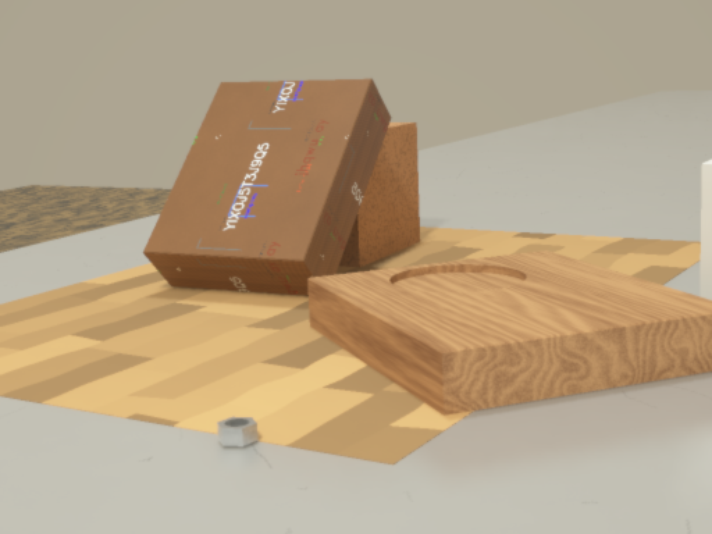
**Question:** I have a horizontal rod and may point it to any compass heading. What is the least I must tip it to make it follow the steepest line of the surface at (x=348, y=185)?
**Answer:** 90 deg

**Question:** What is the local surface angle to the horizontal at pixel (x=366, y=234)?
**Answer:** 90 deg

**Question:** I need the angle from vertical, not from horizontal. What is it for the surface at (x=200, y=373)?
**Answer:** 90 deg

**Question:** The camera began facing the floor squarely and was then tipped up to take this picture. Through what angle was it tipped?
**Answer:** 79 deg

